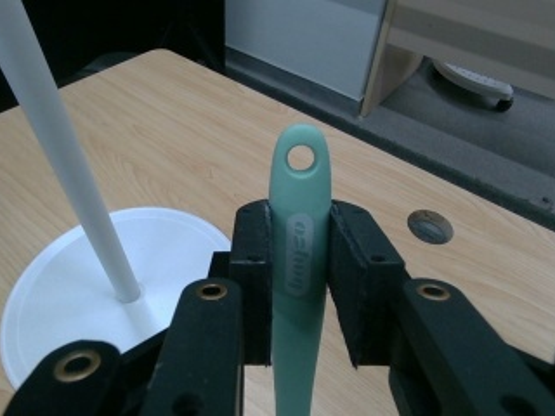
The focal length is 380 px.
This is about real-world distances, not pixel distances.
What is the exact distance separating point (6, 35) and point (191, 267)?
0.781ft

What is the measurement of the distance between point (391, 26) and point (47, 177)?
1.31 meters

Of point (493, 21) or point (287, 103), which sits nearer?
point (493, 21)

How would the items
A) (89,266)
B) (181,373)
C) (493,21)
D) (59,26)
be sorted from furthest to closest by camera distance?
(59,26) → (493,21) → (89,266) → (181,373)

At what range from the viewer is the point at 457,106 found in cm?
174.8

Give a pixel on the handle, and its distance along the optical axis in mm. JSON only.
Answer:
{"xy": [297, 196], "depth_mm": 96}

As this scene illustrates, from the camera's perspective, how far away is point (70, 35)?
1.48 m

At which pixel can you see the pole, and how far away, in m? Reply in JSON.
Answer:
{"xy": [65, 148], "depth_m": 0.199}

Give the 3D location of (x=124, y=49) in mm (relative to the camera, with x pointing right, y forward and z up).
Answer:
(-705, 1702, 729)

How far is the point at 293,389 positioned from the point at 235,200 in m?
0.30

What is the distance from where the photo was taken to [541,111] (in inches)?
69.28

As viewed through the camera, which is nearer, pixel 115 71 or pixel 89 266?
pixel 89 266

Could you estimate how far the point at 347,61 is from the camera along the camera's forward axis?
1.50 m

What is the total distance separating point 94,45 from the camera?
1579 millimetres

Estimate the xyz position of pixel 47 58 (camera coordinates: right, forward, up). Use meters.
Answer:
(-0.905, 1.446, 0.591)

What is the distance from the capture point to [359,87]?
60.69 inches

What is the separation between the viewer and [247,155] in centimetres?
48.3

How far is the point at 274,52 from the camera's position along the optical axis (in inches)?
66.92

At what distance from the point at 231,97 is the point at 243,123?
71 millimetres
